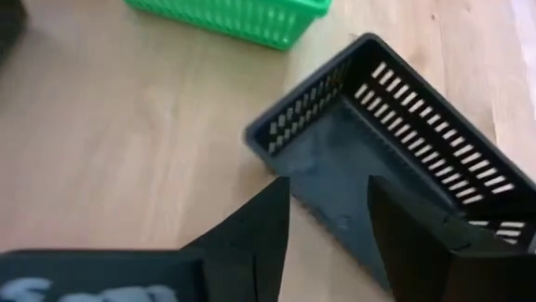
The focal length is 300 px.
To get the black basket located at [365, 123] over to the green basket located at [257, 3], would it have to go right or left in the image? left
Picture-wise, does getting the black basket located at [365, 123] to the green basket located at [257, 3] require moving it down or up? up
